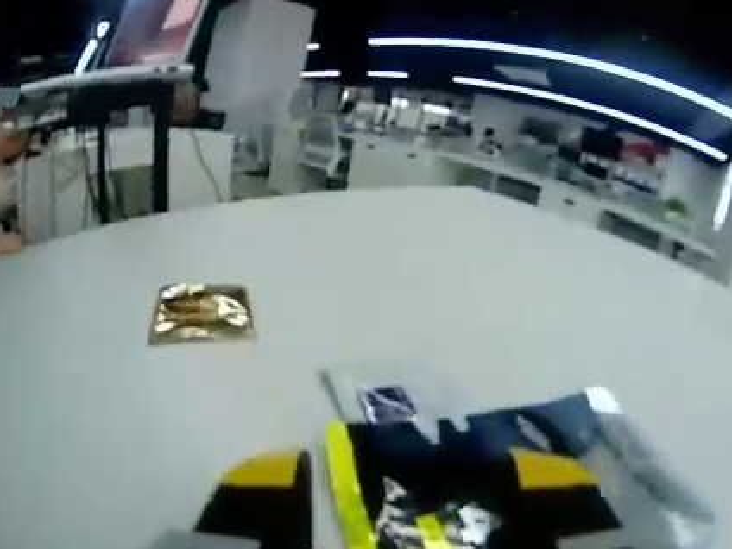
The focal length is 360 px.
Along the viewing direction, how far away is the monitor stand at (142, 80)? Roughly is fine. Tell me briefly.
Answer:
It's roughly 36 centimetres from the lens.
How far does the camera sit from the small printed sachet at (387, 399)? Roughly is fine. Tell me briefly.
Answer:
It's roughly 17 centimetres from the lens.
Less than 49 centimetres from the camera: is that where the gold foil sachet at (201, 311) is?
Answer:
yes
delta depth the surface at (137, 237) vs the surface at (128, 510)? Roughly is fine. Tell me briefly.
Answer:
The surface at (137, 237) is farther by 23 centimetres.
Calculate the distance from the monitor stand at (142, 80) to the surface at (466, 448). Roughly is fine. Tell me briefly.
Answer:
Best guess: 53 centimetres.
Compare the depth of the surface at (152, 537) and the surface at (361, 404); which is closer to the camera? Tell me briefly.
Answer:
Looks like the surface at (152, 537).
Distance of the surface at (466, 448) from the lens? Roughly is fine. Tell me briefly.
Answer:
The depth is 13 centimetres.
